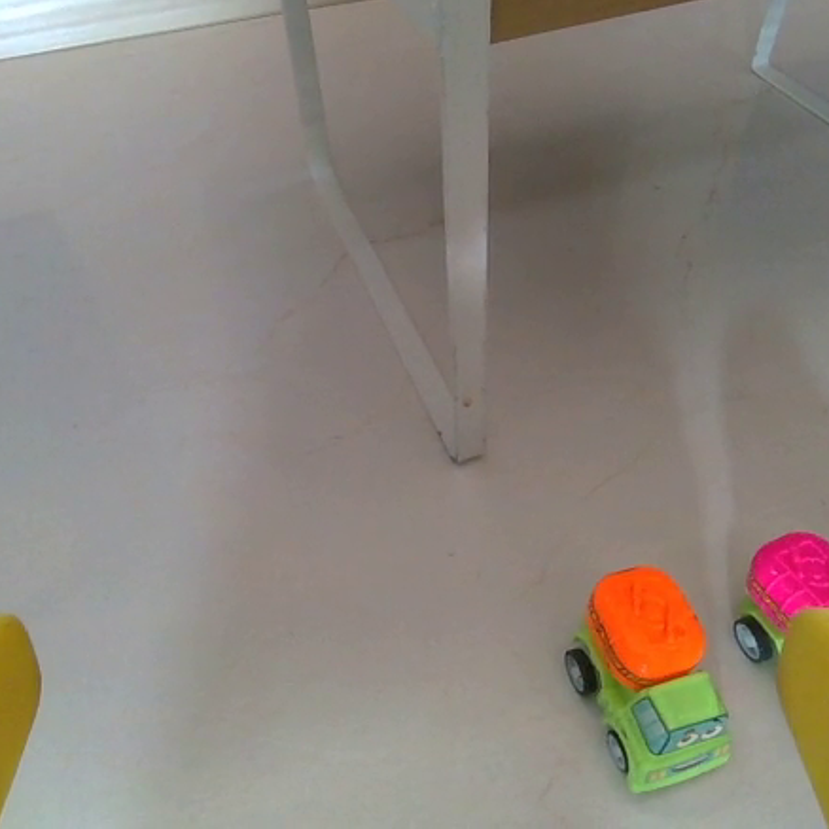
Is the magenta-topped car at (801,572) on the right-hand or left-hand side of the orange-topped green car at (638,650) in this picture? Return JSON.
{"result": "right"}
In which vertical direction, as seen in the image, should the gripper move to get farther from the orange-topped green car at (638,650)? Return JSON.
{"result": "up"}
gripper goes 4 centimeters forward, fingertips short of the orange-topped green car at (638,650)? Return JSON.
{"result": true}
Say the robot moves its gripper 7.1 centimeters forward in the direction it's pointing. Would the fingertips end up past where they'd be level with the magenta-topped car at (801,572)? Return JSON.
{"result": false}
